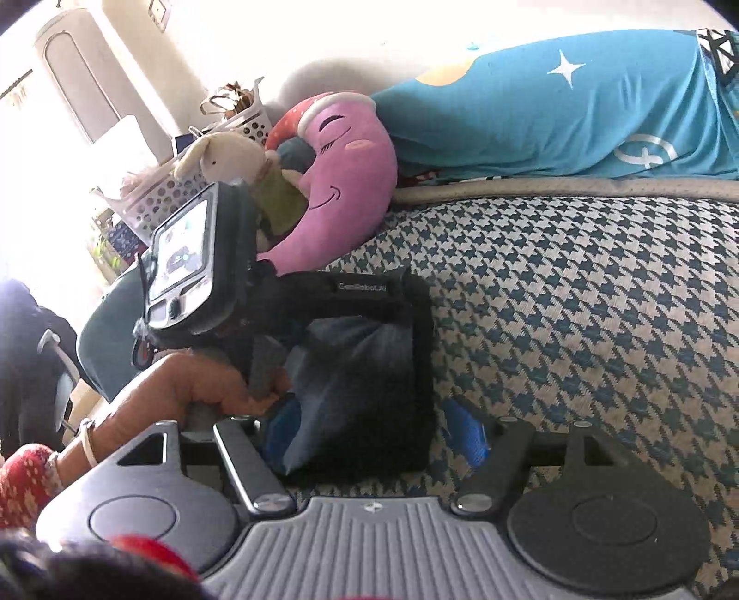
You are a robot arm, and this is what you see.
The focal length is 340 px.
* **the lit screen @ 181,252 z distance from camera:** 18.2 centimetres.
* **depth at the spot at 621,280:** 21.8 centimetres.
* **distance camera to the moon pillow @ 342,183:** 41.0 centimetres.
